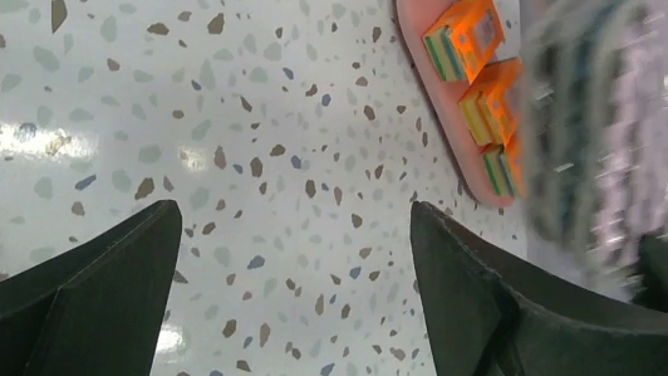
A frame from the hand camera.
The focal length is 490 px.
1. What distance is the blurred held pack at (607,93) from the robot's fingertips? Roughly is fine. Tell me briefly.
About 17 centimeters from the blurred held pack at (607,93).
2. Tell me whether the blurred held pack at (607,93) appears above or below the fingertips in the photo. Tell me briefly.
In the photo, the blurred held pack at (607,93) is above the fingertips.
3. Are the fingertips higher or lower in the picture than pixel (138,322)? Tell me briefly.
In the picture, the fingertips appear higher than pixel (138,322).
